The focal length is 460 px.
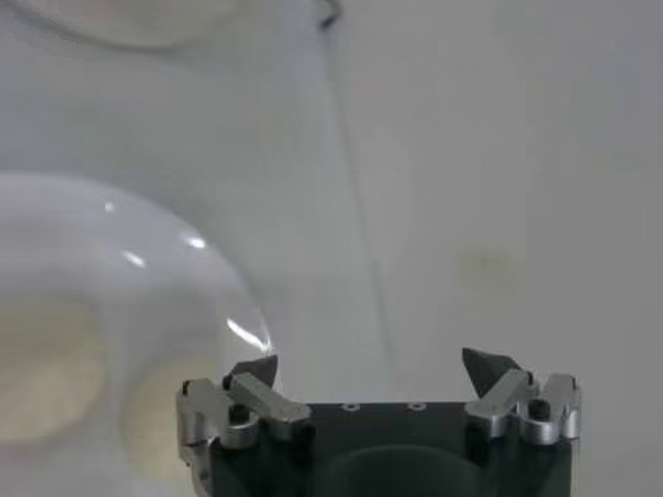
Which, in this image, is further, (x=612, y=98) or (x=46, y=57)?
(x=612, y=98)

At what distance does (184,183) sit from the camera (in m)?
0.397

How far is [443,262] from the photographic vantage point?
503mm

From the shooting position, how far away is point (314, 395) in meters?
0.441

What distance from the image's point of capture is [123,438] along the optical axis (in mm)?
300

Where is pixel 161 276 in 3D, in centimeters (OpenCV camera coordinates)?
(-12.6, 2.1, 34.4)

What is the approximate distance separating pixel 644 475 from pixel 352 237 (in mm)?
373

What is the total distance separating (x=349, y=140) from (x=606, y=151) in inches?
11.54

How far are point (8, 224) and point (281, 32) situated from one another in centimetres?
40.2

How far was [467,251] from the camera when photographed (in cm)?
48.5

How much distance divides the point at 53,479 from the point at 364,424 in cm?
21.7

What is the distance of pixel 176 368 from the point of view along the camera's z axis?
34.0 cm

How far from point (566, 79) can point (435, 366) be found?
12.81 inches

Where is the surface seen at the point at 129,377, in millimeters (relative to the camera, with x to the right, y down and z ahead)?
(-137, 88, 314)

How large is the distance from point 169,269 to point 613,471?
1.406 ft

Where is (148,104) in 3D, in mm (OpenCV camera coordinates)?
(-153, -121, 391)

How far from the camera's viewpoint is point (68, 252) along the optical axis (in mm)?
300

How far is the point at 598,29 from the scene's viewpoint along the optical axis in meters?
0.411

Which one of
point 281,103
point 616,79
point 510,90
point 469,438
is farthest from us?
point 281,103

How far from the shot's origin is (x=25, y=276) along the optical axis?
28.2 centimetres

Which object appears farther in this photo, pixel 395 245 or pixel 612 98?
pixel 395 245

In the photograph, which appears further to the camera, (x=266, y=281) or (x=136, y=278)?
(x=266, y=281)

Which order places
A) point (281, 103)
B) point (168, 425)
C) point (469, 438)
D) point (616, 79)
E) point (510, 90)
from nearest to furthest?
1. point (469, 438)
2. point (168, 425)
3. point (616, 79)
4. point (510, 90)
5. point (281, 103)
